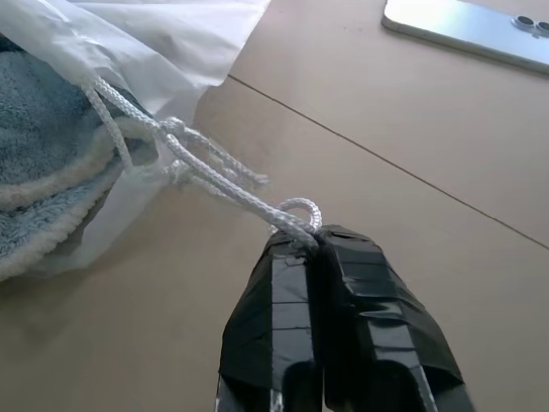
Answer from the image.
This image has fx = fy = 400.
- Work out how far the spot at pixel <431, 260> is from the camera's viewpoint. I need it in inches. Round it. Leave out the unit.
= 7
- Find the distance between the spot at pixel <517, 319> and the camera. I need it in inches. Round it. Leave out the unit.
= 7
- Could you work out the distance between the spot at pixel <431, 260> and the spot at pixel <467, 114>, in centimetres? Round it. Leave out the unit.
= 13
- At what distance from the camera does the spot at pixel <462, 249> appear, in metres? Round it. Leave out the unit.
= 0.19
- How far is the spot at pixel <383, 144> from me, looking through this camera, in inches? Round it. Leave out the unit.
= 9
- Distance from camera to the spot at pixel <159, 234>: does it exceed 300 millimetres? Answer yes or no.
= no
